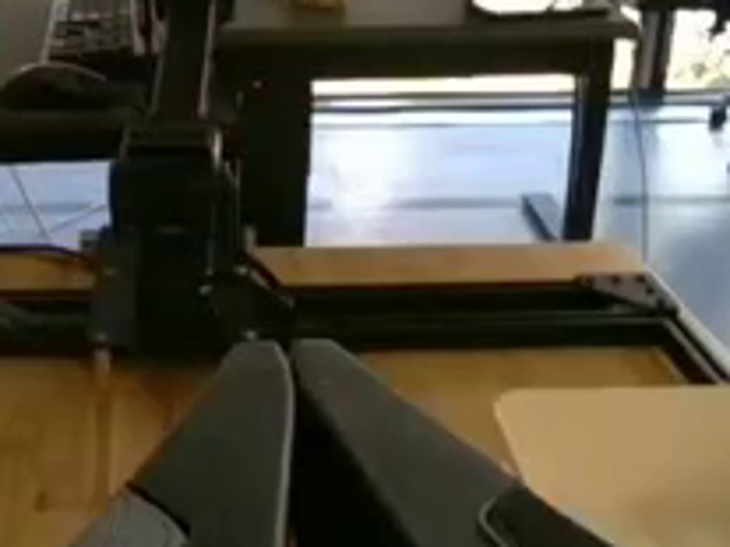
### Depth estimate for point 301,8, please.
48.9 inches

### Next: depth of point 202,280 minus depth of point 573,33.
-15.3 inches

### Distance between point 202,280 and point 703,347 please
14.2 inches

